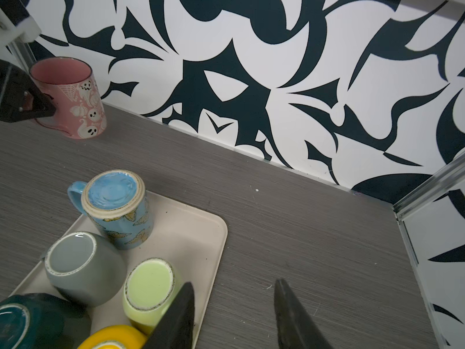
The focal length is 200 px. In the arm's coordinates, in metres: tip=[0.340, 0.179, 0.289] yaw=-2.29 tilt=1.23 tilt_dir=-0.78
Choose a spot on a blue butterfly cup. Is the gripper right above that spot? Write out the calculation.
Blue butterfly cup: at (118, 211)
Spot straight below the gripper: (211, 348)
Gap right in the image ≈ -0.150 m
Gap up in the image ≈ 0.128 m
Image right, in the arm's axes = (cos(yaw), sin(yaw)) = (cos(-2.29), sin(-2.29)) = (-0.659, -0.752)
Image up, in the arm's axes = (-sin(yaw), cos(yaw)) = (0.752, -0.659)
Move = gap right · image right + gap up · image up = -0.150 · (-0.659, -0.752) + 0.128 · (0.752, -0.659) = (0.195, 0.028) m
Target = tip + move = (0.340, 0.179) + (0.195, 0.028) = (0.535, 0.207) m
Length of the move = √(0.195² + 0.028²) = 0.197 m
Lined up (within 0.02 m)? 0.197 ≥ 0.02, so no
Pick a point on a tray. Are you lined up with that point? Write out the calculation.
Tray: at (206, 230)
Spot straight below the gripper: (211, 348)
Gap right in the image ≈ -0.029 m
Gap up in the image ≈ 0.176 m
Image right, in the arm's axes = (cos(yaw), sin(yaw)) = (cos(-2.29), sin(-2.29)) = (-0.659, -0.752)
Image up, in the arm's axes = (-sin(yaw), cos(yaw)) = (0.752, -0.659)
Move = gap right · image right + gap up · image up = -0.029 · (-0.659, -0.752) + 0.176 · (0.752, -0.659) = (0.151, -0.094) m
Target = tip + move = (0.340, 0.179) + (0.151, -0.094) = (0.491, 0.085) m
Length of the move = √(0.151² + (-0.094)²) = 0.178 m
Lined up (within 0.02 m)? 0.178 ≥ 0.02, so no
